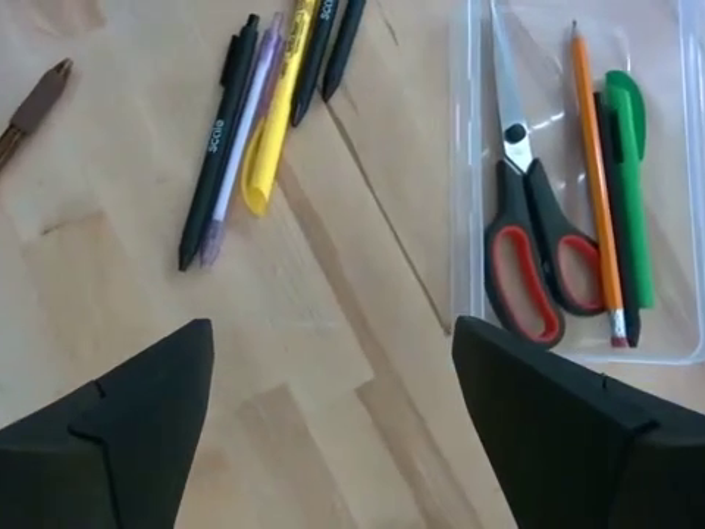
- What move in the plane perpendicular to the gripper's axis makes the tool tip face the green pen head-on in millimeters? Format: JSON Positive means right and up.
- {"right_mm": 172, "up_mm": 2}
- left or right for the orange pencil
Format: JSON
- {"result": "right"}
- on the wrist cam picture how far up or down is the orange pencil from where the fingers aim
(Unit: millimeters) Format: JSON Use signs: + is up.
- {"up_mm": 17}
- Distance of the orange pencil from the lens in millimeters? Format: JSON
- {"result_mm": 265}
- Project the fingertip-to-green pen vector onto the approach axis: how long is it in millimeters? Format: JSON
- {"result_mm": 165}
